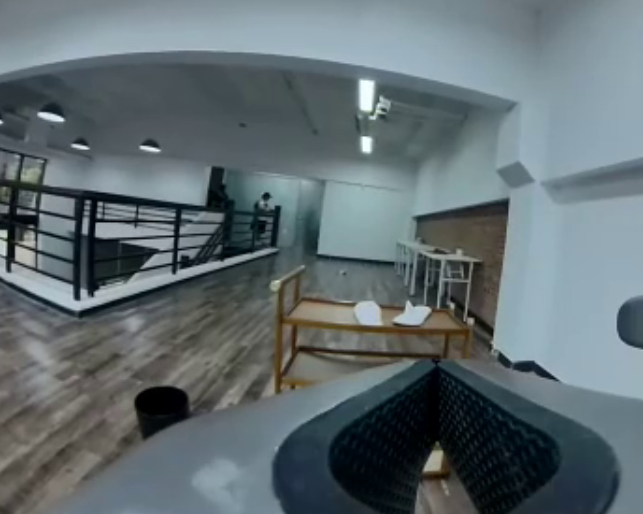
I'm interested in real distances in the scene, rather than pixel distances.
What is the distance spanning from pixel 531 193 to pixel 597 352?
120.7 centimetres

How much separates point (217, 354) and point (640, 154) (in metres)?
2.86

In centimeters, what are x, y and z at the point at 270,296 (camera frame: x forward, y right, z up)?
(374.3, -64.7, -48.9)

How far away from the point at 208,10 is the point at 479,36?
7.218 feet

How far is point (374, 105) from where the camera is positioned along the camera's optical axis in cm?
381.6

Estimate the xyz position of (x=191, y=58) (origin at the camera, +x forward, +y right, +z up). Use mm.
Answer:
(2041, -1152, 1500)

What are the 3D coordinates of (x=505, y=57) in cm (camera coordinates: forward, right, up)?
(155.5, 131.8, 159.4)

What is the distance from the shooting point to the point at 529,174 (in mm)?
1570

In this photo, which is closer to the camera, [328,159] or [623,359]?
[623,359]

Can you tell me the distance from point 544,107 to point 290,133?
5202 millimetres

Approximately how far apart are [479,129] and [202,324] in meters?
3.66

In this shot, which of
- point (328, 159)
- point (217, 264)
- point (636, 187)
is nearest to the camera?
point (636, 187)

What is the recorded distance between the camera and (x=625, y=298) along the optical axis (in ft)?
3.03

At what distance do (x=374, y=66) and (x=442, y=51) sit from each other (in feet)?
1.77

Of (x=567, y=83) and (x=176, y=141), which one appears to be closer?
(x=567, y=83)

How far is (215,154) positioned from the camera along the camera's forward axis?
19.934 ft

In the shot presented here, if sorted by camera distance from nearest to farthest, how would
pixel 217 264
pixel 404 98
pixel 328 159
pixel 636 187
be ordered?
pixel 636 187
pixel 404 98
pixel 217 264
pixel 328 159

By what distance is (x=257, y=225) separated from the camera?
240.40 inches

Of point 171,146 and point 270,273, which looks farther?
point 171,146

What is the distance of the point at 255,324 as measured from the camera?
9.060 ft

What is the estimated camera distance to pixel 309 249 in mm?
6506

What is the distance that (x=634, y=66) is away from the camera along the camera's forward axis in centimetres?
64.2

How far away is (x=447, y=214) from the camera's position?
14.201 feet
